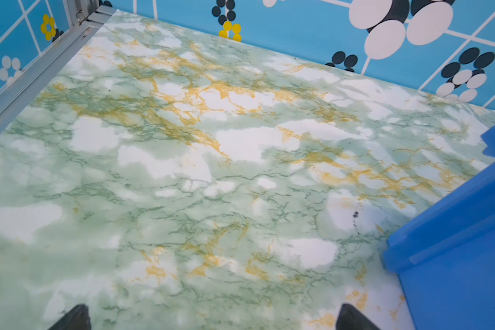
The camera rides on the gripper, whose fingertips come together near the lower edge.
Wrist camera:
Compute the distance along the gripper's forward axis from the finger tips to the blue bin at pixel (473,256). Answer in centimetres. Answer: 4.8 centimetres
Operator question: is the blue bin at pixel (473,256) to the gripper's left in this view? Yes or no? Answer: No
